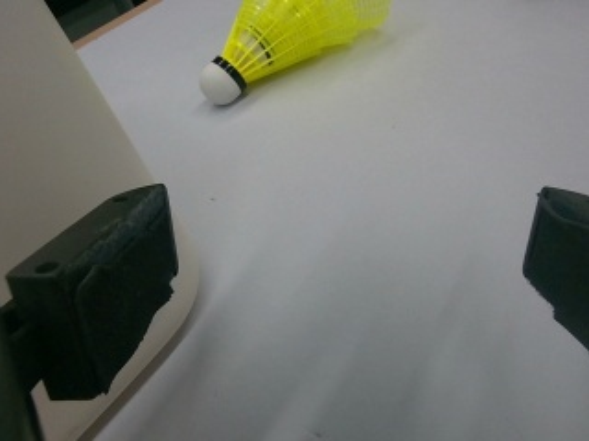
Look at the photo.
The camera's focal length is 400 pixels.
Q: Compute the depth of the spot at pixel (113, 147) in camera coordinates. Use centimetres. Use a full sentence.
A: The distance between the lens and the spot at pixel (113, 147) is 12.7 centimetres.
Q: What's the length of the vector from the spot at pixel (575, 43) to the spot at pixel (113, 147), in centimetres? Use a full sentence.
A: Between the spot at pixel (575, 43) and the spot at pixel (113, 147), the distance is 26.5 centimetres.
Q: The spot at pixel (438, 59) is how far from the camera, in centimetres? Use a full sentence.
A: The depth of the spot at pixel (438, 59) is 25.3 centimetres.
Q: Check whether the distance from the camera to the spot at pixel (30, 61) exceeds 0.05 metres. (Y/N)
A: Y
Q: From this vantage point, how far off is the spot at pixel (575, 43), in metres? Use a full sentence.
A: In this image, the depth of the spot at pixel (575, 43) is roughly 0.231 metres.
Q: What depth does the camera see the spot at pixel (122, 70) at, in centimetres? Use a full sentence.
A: The camera is separated from the spot at pixel (122, 70) by 35.6 centimetres.
